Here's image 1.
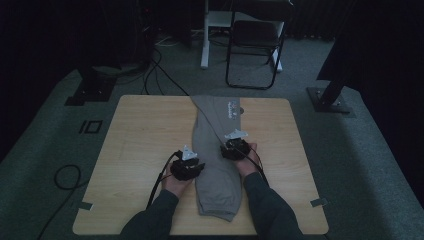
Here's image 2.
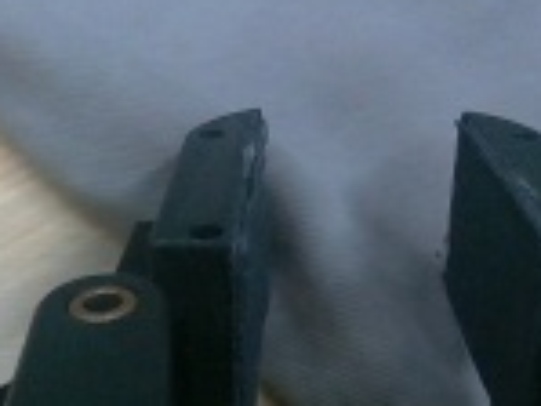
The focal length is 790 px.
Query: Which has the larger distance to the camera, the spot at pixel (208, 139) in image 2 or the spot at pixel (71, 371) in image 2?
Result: spot at pixel (208, 139) in image 2
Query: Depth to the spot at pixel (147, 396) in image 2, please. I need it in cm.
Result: 6.1
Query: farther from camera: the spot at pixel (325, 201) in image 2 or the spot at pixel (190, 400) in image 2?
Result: spot at pixel (325, 201) in image 2
